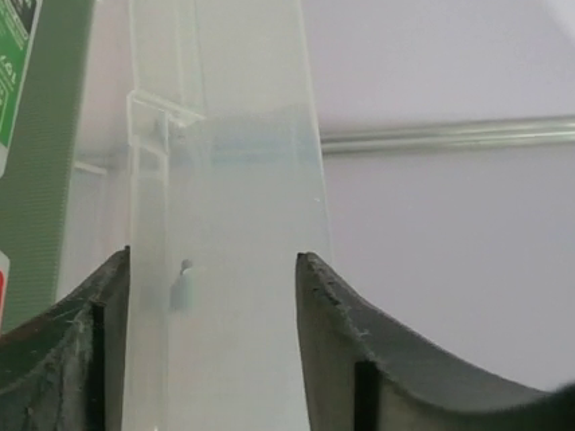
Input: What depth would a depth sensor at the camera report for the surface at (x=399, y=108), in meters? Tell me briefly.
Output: It's roughly 1.01 m from the lens.
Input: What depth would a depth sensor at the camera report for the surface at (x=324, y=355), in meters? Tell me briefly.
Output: It's roughly 0.11 m from the lens.
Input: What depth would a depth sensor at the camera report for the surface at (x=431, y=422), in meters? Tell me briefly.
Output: It's roughly 0.06 m from the lens.
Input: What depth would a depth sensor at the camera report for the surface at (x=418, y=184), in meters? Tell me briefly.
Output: It's roughly 1.05 m from the lens.
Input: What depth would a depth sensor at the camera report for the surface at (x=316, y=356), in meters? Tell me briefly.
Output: It's roughly 0.12 m from the lens.
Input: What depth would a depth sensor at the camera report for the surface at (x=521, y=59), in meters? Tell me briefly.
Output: It's roughly 0.92 m from the lens.
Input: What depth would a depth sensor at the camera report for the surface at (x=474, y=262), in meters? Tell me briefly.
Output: 0.99 m from the camera.
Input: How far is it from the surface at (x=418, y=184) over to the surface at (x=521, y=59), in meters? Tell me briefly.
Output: approx 0.26 m
